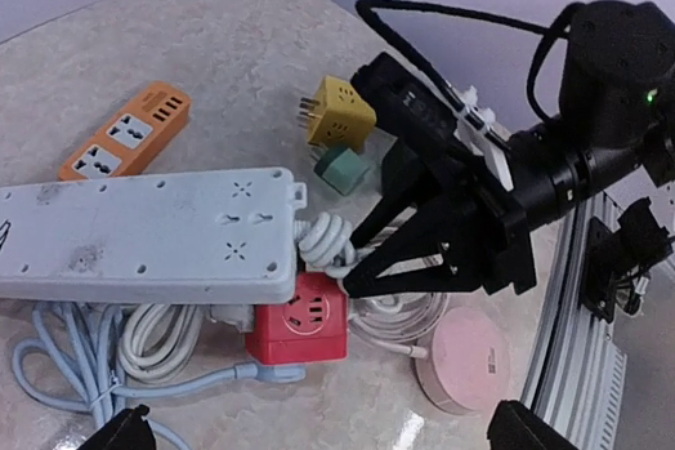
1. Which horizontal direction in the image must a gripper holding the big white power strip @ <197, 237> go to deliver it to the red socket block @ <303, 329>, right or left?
right
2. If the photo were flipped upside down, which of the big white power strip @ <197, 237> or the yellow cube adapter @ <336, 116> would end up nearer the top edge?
the big white power strip
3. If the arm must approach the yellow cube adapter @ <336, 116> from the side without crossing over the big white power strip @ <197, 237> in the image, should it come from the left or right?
right
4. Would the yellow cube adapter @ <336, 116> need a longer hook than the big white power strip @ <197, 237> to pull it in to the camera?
yes
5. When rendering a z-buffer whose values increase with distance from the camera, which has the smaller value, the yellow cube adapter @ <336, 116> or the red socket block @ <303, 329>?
the red socket block
